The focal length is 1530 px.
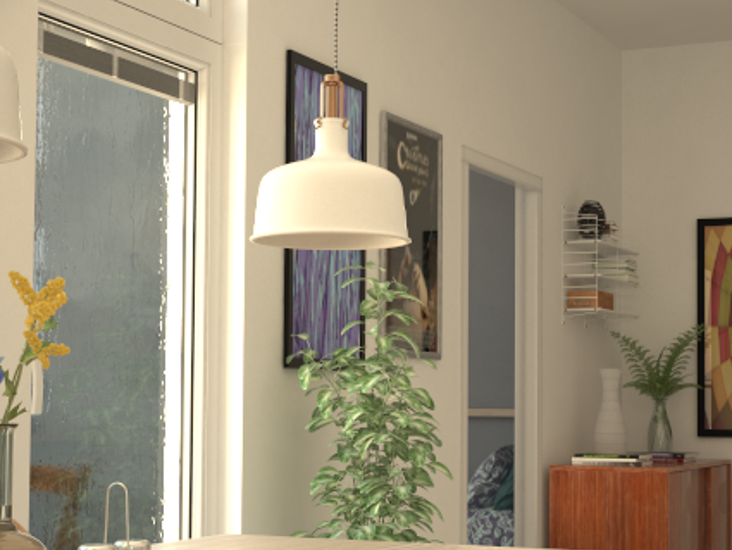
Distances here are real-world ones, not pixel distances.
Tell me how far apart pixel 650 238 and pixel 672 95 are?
76 centimetres

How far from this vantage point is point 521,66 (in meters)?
6.77

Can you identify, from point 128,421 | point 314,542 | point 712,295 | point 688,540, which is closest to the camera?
point 314,542

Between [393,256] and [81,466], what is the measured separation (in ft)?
5.86

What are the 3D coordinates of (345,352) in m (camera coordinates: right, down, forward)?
(-0.06, 0.24, 4.62)

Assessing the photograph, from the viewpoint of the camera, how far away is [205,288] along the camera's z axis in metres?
4.53

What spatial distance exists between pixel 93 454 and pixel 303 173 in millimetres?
2150

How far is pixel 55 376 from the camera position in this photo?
154 inches

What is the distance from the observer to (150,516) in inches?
169

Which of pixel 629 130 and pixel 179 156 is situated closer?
pixel 179 156

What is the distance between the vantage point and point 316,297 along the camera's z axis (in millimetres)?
4927

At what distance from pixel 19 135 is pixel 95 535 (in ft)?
9.14

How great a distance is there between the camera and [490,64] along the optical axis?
21.1 ft

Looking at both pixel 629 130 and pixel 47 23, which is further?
pixel 629 130

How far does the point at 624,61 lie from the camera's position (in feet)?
26.9

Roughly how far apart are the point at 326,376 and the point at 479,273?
356 centimetres

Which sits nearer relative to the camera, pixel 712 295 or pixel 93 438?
pixel 93 438

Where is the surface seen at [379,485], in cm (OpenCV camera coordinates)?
(4, 63, 455)

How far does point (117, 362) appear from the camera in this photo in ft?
13.7

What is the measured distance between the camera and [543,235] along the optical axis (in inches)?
275

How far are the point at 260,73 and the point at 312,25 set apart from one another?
0.40 metres

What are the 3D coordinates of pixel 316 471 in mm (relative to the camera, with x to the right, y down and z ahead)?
(-161, 635, 4926)

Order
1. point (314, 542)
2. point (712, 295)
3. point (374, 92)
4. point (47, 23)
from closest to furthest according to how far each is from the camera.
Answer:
point (314, 542), point (47, 23), point (374, 92), point (712, 295)
